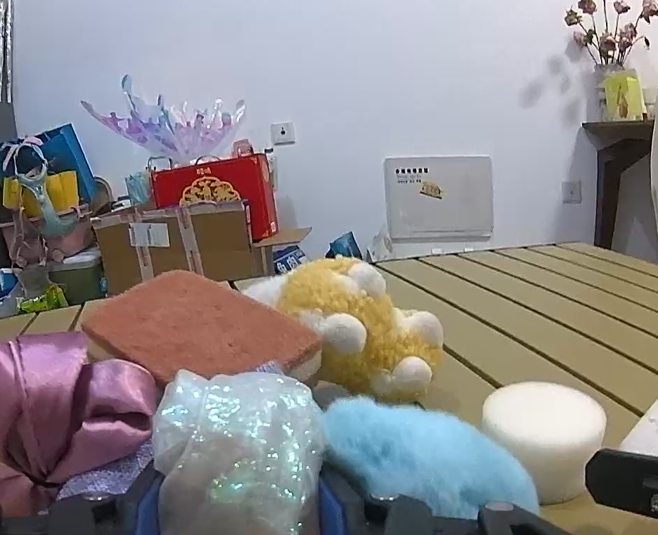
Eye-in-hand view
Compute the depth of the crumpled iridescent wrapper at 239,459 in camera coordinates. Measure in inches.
Its depth is about 4.7 in.
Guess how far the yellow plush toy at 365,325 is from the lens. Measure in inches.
Depth: 10.0 in.
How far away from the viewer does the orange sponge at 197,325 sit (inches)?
Close to 9.2 in.
